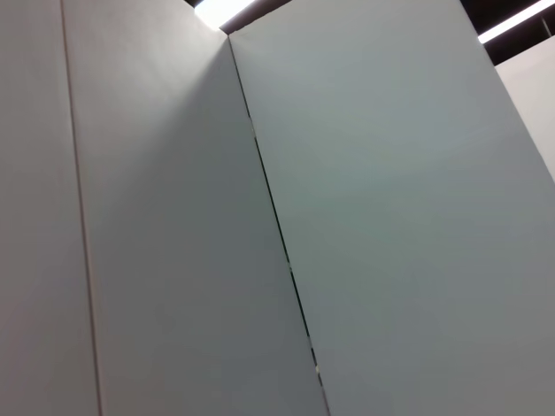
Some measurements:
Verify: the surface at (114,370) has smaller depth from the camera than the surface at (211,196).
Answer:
yes
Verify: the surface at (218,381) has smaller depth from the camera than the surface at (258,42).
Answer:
yes
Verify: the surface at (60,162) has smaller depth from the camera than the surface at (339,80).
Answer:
yes
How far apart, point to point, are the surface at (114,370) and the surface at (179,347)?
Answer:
9.5 centimetres
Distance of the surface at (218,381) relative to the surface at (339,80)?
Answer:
55.9 centimetres
